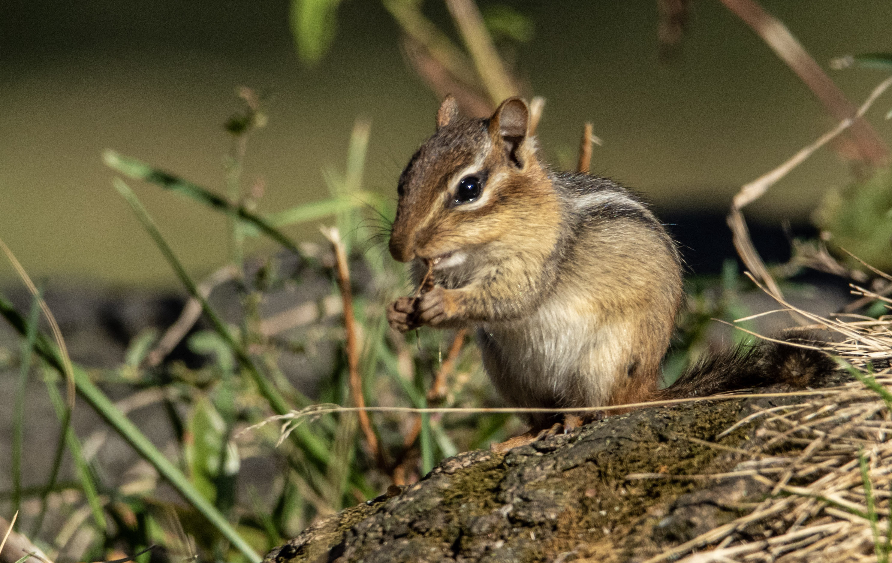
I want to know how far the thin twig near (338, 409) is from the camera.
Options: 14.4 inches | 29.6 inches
14.4 inches
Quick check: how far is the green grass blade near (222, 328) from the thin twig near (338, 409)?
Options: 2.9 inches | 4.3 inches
4.3 inches
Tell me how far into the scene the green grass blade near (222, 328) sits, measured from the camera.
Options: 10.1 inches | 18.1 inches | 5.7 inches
18.1 inches
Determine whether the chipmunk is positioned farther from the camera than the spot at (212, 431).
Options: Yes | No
No
